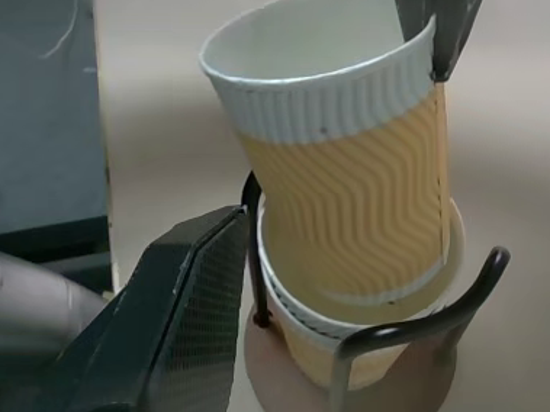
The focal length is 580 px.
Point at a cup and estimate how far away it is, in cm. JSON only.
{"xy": [334, 103], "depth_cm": 13.8}
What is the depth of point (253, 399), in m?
0.272
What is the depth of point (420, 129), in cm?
15.4
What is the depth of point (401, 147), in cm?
15.3
